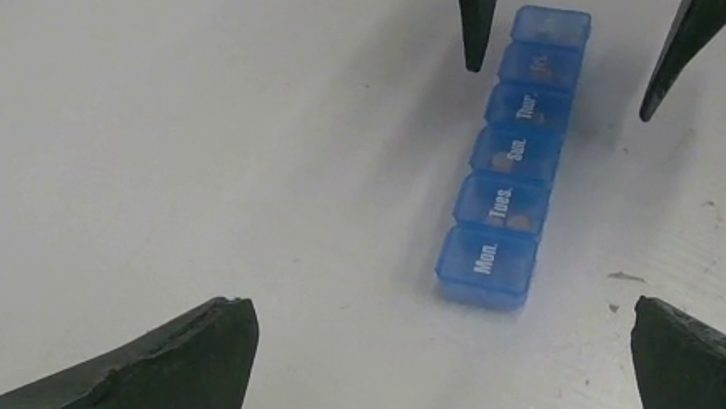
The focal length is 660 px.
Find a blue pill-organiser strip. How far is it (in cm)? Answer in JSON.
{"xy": [488, 261], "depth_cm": 27.4}
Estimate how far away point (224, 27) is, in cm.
39.6
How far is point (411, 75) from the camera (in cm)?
36.1
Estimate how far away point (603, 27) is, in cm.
36.8
